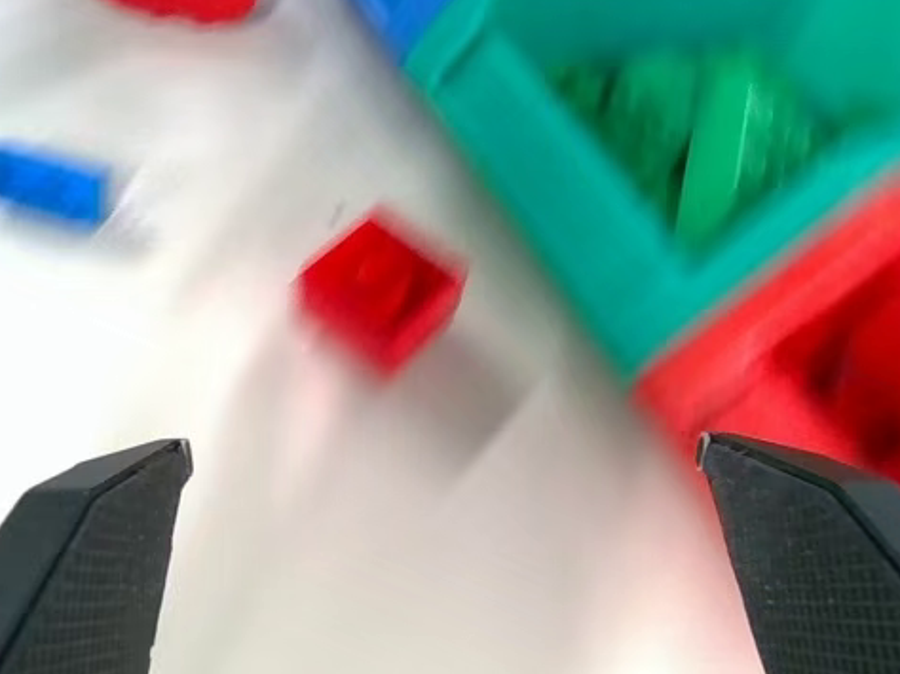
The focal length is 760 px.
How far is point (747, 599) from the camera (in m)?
0.093
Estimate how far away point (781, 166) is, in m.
0.205
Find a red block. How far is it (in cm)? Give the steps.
Pixel: (382, 295)
Edges: (331, 245), (437, 331)
Size in the image = √((437 − 331)² + (331 − 245)²) = 136 px
True size ≈ 3.6 cm
Distance = focal length × true size ÷ size in the image = 760 × 3.6 ÷ 136 = 20.1 cm
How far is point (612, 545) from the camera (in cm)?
18.7
